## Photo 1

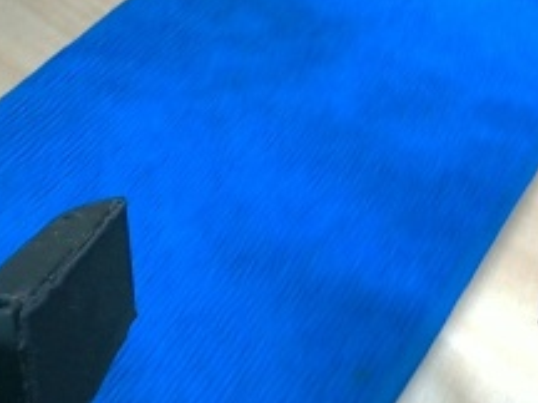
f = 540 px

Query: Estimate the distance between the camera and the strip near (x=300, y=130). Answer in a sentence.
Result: It's 17.4 cm away.
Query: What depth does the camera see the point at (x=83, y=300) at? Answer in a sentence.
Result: I'd say 7.8 cm.
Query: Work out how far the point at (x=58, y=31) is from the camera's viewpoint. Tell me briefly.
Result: 21.4 cm, roughly.
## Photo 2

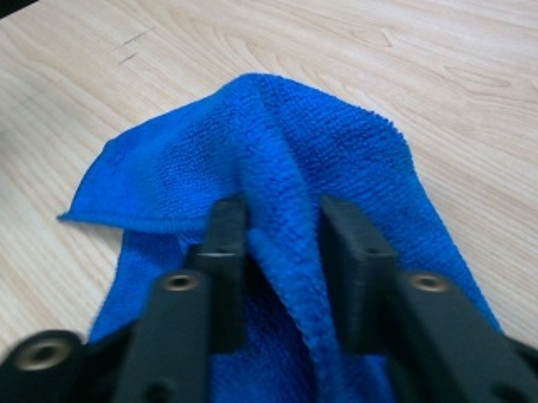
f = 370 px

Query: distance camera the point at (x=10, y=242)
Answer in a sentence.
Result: I'd estimate 17.9 cm.
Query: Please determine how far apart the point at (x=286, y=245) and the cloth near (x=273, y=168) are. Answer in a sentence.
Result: It comes to 2.1 cm.
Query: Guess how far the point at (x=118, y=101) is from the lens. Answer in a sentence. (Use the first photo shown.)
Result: It's about 18.8 cm away.
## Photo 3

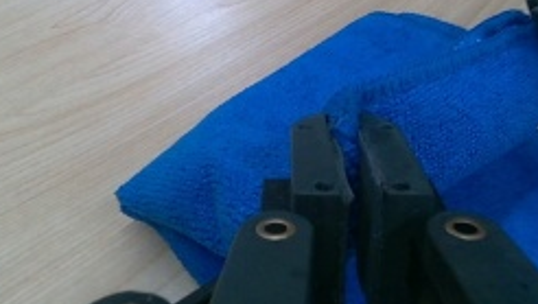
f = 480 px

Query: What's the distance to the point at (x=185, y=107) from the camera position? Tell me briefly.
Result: 22.2 cm.
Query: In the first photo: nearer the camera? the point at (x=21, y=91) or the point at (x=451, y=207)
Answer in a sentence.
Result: The point at (x=451, y=207) is nearer.
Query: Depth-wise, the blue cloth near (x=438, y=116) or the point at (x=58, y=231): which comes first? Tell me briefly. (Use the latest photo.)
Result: The blue cloth near (x=438, y=116), by the look of it.
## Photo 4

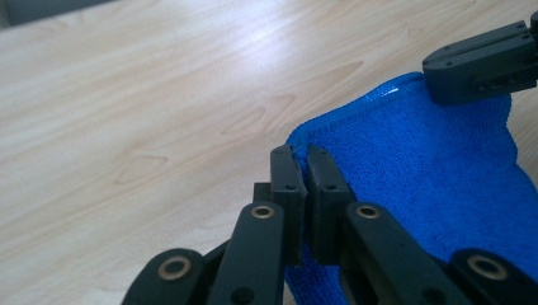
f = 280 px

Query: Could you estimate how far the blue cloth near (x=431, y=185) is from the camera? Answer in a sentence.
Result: Its depth is about 14.6 cm.
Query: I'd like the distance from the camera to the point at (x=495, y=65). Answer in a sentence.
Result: The point at (x=495, y=65) sits about 11.9 cm away.
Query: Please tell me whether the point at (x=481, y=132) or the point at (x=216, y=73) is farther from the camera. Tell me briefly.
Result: Probably the point at (x=216, y=73).
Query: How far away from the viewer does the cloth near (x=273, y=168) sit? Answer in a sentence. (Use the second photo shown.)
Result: I'd say 9.7 cm.
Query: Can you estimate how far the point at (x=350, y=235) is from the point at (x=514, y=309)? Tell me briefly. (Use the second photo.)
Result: About 10.1 cm, straight-line.
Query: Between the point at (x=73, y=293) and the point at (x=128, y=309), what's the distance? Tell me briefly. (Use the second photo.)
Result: Straight line: 3.7 cm.
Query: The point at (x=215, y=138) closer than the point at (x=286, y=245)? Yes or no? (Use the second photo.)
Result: no
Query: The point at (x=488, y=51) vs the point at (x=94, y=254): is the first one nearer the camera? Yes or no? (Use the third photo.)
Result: yes
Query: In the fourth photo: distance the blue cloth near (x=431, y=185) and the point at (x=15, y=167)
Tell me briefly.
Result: roughly 23.9 cm
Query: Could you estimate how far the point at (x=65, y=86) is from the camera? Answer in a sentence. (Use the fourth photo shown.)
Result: It's about 19.8 cm away.
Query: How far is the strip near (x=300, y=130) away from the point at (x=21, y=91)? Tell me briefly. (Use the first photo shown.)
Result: ~10.0 cm
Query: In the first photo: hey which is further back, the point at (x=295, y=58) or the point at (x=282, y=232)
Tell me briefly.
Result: the point at (x=295, y=58)
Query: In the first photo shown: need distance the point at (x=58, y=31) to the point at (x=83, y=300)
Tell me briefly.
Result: Roughly 16.8 cm.
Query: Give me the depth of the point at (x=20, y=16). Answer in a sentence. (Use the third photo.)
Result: I'd estimate 26.5 cm.
